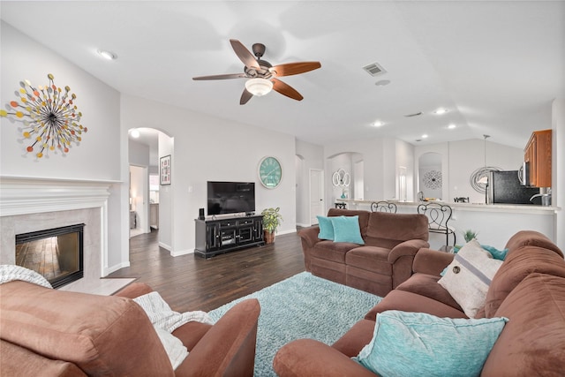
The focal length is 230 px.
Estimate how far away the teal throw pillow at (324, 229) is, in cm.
333.2
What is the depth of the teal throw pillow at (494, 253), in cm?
170.5
